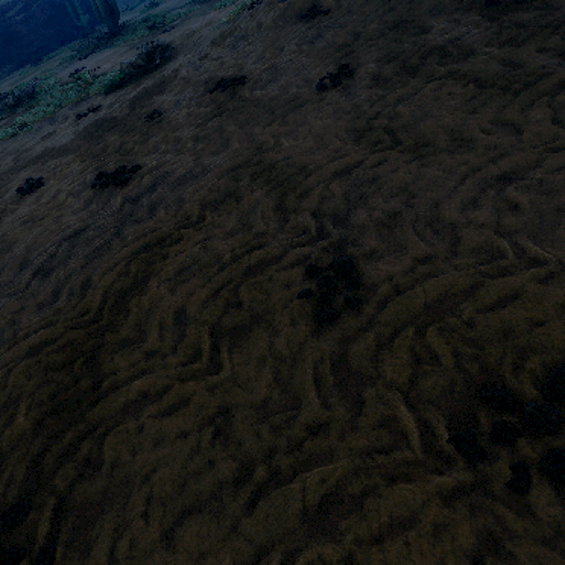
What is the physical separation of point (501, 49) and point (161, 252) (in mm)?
4171

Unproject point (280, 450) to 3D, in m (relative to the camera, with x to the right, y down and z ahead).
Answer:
(-0.03, 0.85, 2.55)

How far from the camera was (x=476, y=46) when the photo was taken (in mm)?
5690

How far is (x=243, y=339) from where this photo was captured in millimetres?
3281

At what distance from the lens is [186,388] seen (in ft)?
9.91

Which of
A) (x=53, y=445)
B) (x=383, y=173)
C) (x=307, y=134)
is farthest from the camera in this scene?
(x=307, y=134)

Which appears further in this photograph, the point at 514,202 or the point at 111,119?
the point at 111,119

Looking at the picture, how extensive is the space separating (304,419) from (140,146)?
5.75 meters

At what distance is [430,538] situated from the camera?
2079 millimetres

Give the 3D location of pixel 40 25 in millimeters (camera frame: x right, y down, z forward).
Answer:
(-16659, -17727, 30418)

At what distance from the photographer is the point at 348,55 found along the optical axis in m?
6.81

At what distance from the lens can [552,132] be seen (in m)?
3.99

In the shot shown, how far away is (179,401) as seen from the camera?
9.82ft

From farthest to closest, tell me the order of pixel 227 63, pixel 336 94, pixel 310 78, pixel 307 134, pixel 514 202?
pixel 227 63 > pixel 310 78 > pixel 336 94 > pixel 307 134 > pixel 514 202

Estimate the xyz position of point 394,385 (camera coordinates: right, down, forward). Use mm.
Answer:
(556, 523, 2667)

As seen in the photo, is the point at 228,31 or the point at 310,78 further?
the point at 228,31

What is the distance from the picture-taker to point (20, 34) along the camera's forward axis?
97.1 ft

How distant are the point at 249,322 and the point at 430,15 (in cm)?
585

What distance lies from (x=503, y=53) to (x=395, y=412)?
4453 mm

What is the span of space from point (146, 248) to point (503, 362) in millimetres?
3242

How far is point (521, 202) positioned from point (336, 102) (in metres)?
2.95

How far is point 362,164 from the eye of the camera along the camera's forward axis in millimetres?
4561

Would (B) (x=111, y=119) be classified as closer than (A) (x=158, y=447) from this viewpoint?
No
